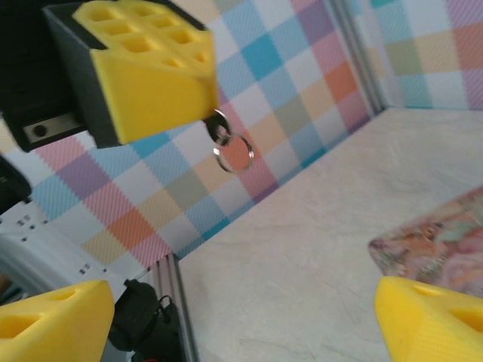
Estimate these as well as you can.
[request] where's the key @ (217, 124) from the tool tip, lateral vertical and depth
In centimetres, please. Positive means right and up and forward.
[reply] (-0.9, +4.4, +3.8)
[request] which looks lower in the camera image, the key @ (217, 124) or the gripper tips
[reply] the gripper tips
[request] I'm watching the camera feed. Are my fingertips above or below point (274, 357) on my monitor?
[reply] above
